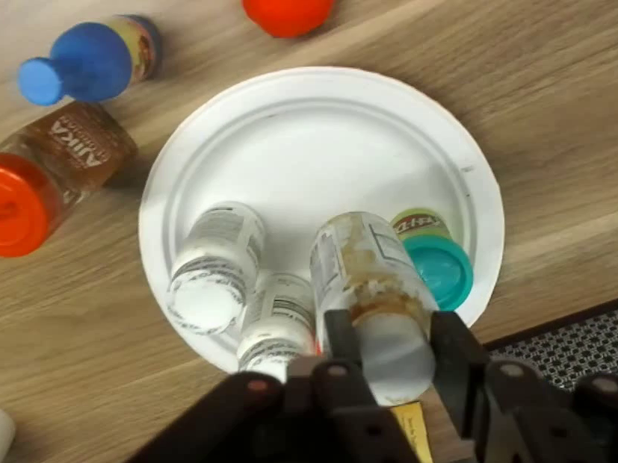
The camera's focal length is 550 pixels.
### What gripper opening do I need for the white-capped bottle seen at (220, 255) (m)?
Looks like 0.042 metres.

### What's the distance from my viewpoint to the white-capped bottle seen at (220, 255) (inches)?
It's about 11.2 inches away.

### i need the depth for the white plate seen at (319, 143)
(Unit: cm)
31.5 centimetres or so.

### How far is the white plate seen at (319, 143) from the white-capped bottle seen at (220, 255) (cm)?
It's about 9.0 centimetres.

